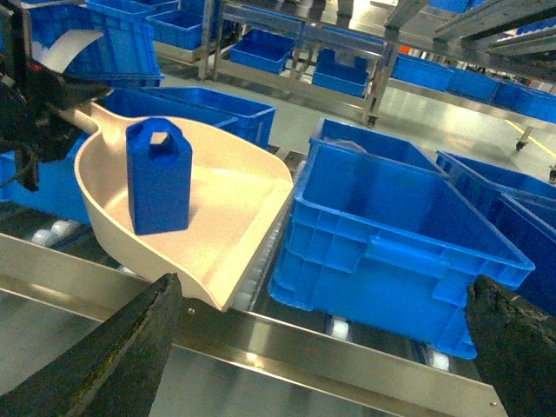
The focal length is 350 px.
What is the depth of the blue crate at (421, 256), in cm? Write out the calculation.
Real span ≈ 30.4 cm
Edges: (291, 217), (517, 286)
Span in the image = √((517 − 291)² + (286 − 217)²) = 236 px
Depth = focal length × real span / span in the image = 350 × 30.4 / 236 = 45.1 cm
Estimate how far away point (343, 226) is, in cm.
45.0
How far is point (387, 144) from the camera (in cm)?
119.6
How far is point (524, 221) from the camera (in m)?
0.715
